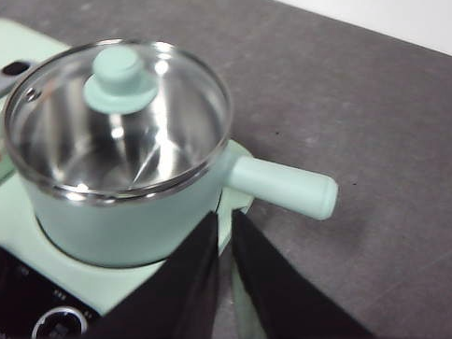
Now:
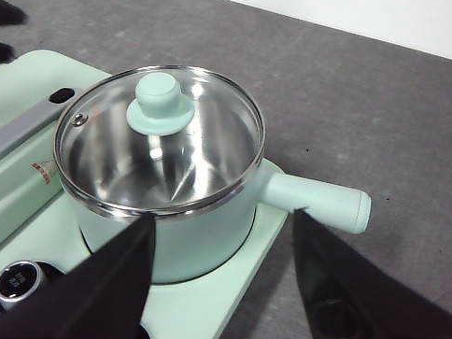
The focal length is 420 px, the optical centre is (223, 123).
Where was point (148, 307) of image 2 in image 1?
[105, 293]
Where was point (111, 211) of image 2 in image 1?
[66, 194]
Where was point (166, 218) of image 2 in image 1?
[126, 202]
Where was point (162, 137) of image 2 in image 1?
[123, 116]
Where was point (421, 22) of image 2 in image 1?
[394, 8]
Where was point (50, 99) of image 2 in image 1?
[4, 72]
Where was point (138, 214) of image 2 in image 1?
[95, 197]
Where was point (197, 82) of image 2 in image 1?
[161, 59]
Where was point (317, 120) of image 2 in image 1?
[288, 103]
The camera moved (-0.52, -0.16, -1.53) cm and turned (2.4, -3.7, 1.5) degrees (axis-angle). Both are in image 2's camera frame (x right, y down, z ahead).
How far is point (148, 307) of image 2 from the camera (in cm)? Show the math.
Match in image 1: (105, 293)
Lens distortion: small
Corrected for the turn = (105, 293) rotated by (-2.4, 3.7, -1.5) degrees = (137, 314)
Shift in x = 137 - 148 = -11 px
Pixels from centre = 137 - 223 = -86 px
Depth = (focal length * move right - pixels from centre * move ahead) / shift = (420 * (-0.52) - (-86) * (-1.53)) / (-11) = (-218.4 - 131.58) / (-11) = -349.98 / (-11) = 31.8 cm
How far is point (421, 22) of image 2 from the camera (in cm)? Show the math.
Match in image 1: (394, 8)
Lens distortion: small
Corrected for the turn = (394, 8) rotated by (-2.4, 3.7, -1.5) degrees = (421, 19)
Shift in y = 19 - 22 = -3 px, too small to triangulate
Estimated depth: about 65.3 cm
